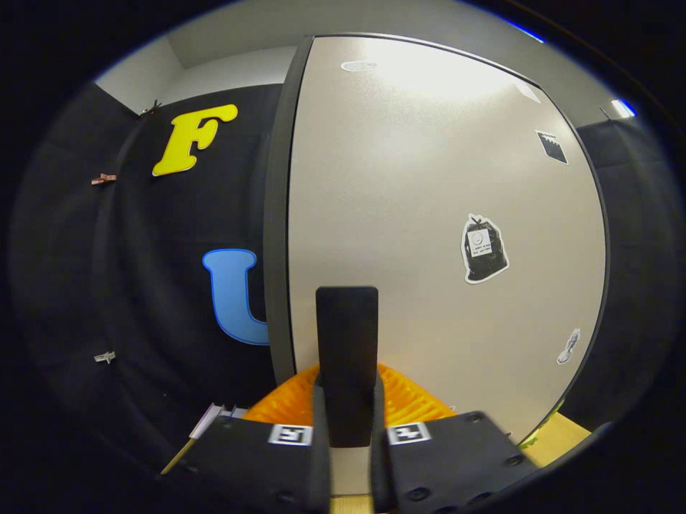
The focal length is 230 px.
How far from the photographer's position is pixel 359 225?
0.15m

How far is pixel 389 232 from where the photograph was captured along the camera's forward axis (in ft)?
0.48

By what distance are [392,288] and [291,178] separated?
0.10 meters

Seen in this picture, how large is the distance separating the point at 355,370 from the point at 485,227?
5.54 inches

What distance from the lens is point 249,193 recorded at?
58.1 cm

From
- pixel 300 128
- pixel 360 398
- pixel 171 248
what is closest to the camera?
pixel 360 398

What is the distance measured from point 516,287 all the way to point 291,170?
19.7cm

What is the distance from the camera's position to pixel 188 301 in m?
0.56

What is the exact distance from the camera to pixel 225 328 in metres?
0.56

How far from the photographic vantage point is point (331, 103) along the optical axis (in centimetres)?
14.6

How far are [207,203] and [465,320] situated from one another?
666 millimetres

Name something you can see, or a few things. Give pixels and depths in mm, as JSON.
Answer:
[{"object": "shoe cabinet door", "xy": [431, 213], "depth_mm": 147}]

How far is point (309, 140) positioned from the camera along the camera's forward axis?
0.14 metres

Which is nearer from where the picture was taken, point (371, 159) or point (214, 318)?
point (371, 159)

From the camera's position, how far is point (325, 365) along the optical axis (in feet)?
0.35

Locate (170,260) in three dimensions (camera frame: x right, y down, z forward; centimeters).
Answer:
(-50.3, 0.7, 54.9)

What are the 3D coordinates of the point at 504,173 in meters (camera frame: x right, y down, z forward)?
(0.134, -0.082, 0.150)

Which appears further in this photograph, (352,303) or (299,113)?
(299,113)
